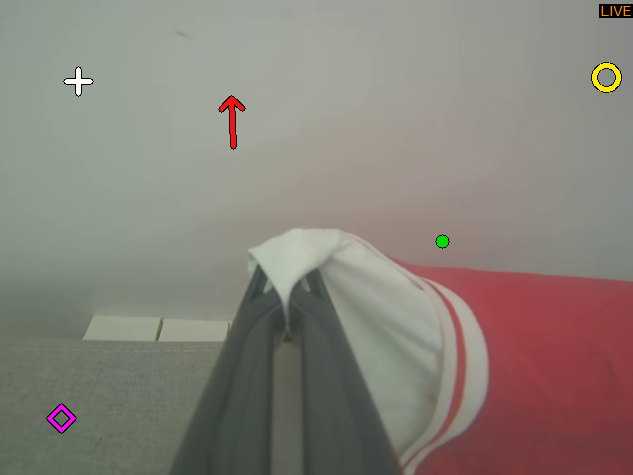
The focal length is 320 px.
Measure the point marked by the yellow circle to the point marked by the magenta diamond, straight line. About 45.9 centimetres.
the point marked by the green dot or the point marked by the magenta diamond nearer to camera The nearer one is the point marked by the magenta diamond.
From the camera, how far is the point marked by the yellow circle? It's about 26.8 centimetres away.
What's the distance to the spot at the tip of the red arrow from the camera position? 26.8 centimetres from the camera.
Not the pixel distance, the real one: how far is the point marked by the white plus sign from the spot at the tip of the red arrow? Close to 13.0 centimetres.
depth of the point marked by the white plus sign The depth is 25.4 centimetres.
